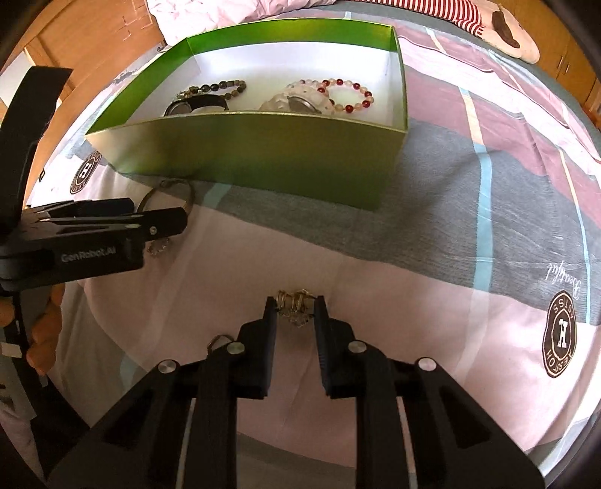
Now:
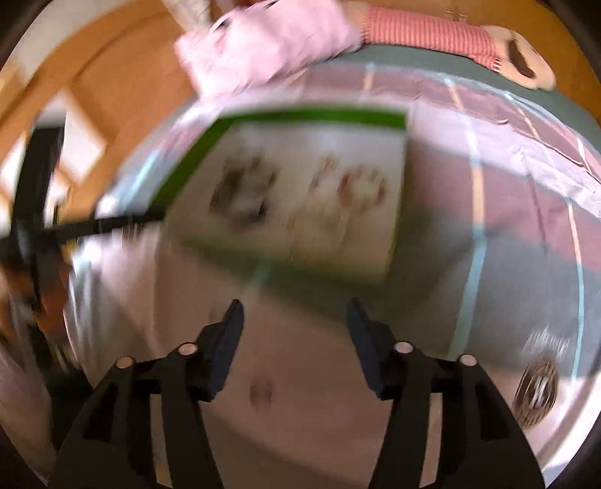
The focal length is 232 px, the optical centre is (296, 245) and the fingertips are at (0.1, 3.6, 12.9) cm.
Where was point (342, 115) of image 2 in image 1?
[318, 32]
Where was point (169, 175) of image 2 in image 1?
[117, 93]
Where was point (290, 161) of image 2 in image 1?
[258, 79]
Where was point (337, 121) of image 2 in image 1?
[311, 40]
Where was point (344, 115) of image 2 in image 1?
[321, 32]
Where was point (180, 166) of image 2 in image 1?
[131, 85]
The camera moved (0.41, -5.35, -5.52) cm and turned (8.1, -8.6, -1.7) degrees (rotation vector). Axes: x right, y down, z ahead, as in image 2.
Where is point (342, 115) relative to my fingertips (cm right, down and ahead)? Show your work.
In image 1: (318, 32)
Lens distortion: too large to triangulate
Estimated depth ≈ 26.2 cm
Right of the camera ≈ 5.8 cm
Down from the camera ≈ -16.7 cm
Offset = (right, down, depth) − fingertips = (5.8, -16.7, 26.2) − (0.1, 3.6, 12.9) = (5.7, -20.3, 13.3) cm
Would closing now pinch that exact spot? no
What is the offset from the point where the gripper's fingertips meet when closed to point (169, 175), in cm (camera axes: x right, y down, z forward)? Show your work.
In image 1: (117, 93)
Lens distortion: too large to triangulate
Estimated depth ≈ 26.5 cm
Right of the camera ≈ -17.0 cm
Down from the camera ≈ -9.3 cm
Offset = (right, down, depth) − fingertips = (-17.0, -9.3, 26.5) − (0.1, 3.6, 12.9) = (-17.1, -12.9, 13.6) cm
Would closing now pinch that exact spot? no
